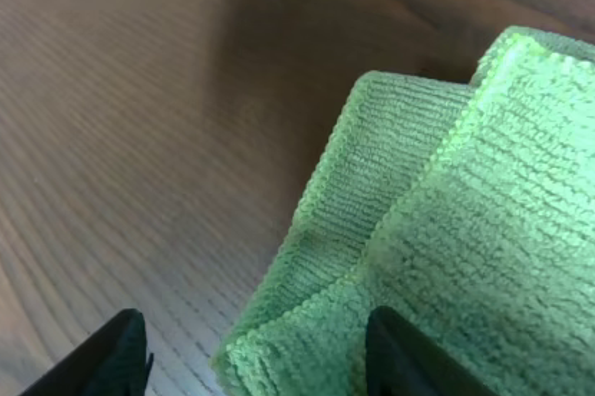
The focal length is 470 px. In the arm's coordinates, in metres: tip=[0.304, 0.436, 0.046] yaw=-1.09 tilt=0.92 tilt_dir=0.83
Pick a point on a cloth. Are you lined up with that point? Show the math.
Cloth: pixel (503, 214)
Going straight down, the gripper lands at: (262, 347)
Offset right in the image: about 0.051 m
Offset up in the image: about 0.025 m
Image right, in the arm's axes = (cos(yaw), sin(yaw)) = (cos(-1.09), sin(-1.09)) = (0.462, -0.887)
Image up, in the arm's axes = (-sin(yaw), cos(yaw)) = (0.887, 0.462)
Move = offset right * image right + offset up * image up = 0.051 * (0.462, -0.887) + 0.025 * (0.887, 0.462) = (0.046, -0.034) m
New position = tip + move = (0.304, 0.436) + (0.046, -0.034) = (0.350, 0.402) m
Length of the move = sqrt(0.046^2 + (-0.034)^2) = 0.057 m
Lined up (within 0.02 m)? 0.057 >= 0.02, so no
